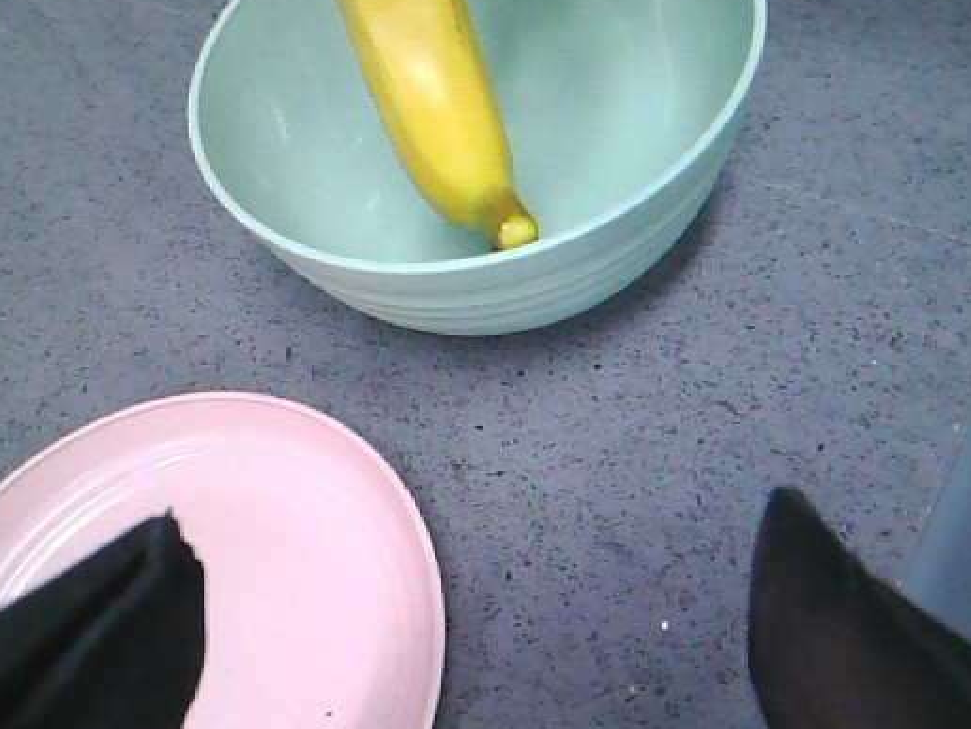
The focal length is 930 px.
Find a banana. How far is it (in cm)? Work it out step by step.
Location: (407, 19)
Endpoints: (383, 122), (490, 89)
Size in pixels = sqrt((490 - 383)**2 + (122 - 89)**2) = 112 px
True size ~ 4.0 cm
Distance = focal length * true size / size in pixels = 930 * 4.0 / 112 = 33.2 cm
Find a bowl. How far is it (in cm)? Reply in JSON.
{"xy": [621, 71], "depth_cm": 37.8}
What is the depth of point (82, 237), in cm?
44.6
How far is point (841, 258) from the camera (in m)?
0.350
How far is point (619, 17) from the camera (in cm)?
37.1
